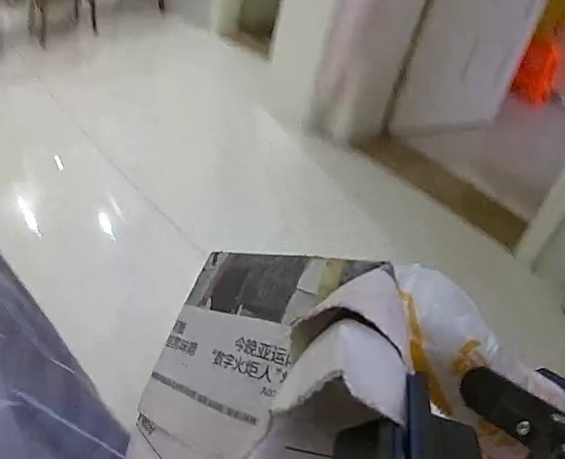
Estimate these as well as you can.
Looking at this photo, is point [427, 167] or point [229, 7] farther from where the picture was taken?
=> Point [229, 7]
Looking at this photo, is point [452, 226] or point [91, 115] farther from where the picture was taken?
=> Point [91, 115]
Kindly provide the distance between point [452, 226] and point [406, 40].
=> About 0.79 meters
